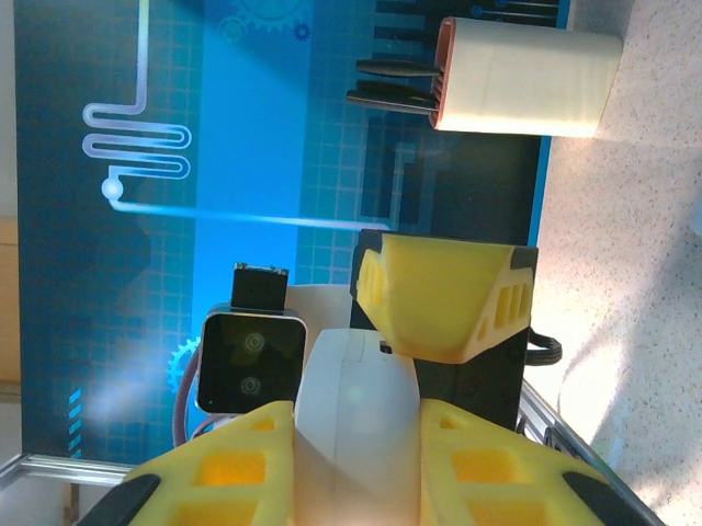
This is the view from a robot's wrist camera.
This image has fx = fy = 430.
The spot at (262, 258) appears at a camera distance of 79.0 centimetres.
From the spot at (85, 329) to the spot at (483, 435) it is 93.4 centimetres.
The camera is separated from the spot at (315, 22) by 74.0 centimetres.
